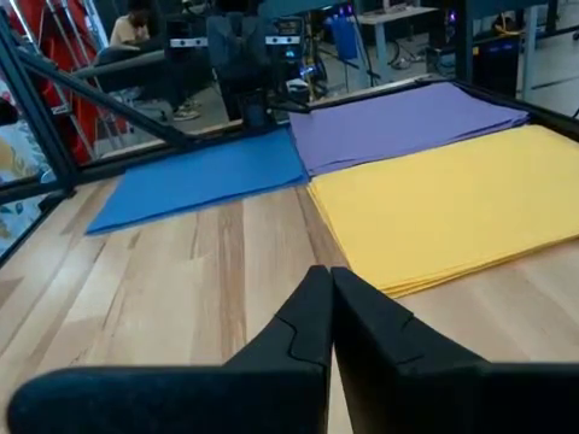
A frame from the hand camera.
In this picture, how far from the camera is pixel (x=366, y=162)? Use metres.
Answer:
0.523 metres
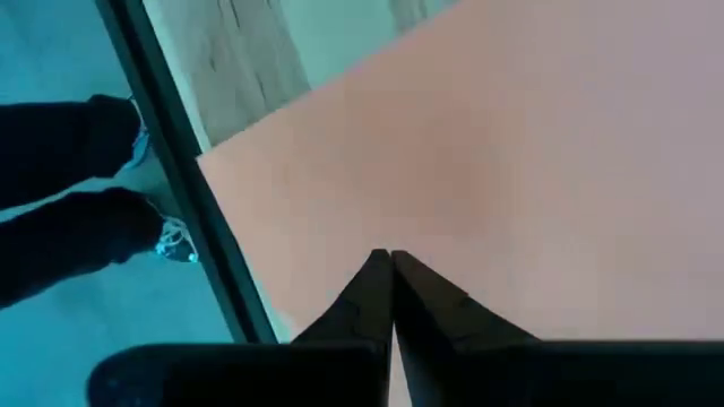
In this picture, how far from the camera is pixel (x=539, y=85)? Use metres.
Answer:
0.109 metres
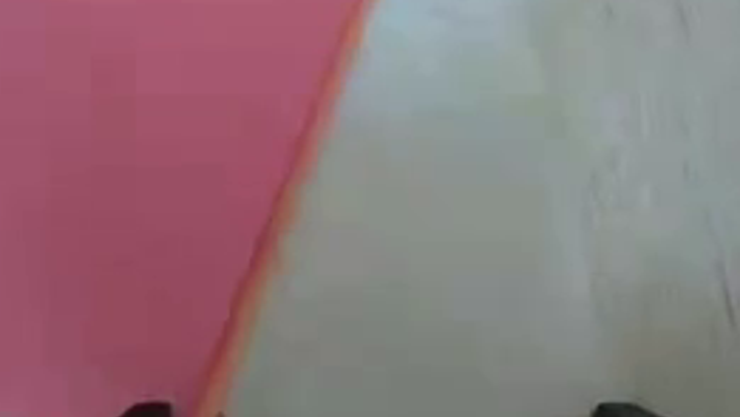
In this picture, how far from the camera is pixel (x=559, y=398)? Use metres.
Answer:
0.104 metres
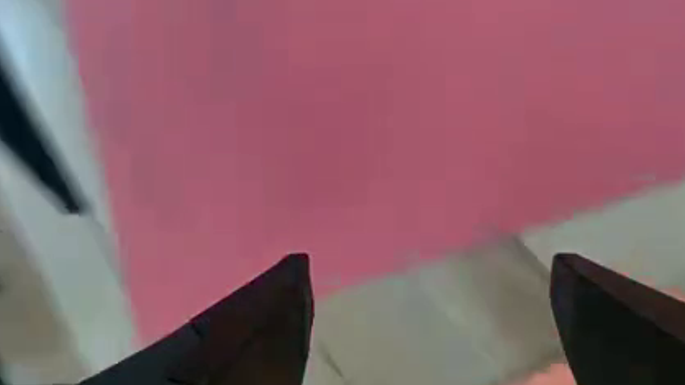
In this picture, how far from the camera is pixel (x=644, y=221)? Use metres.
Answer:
0.128 metres
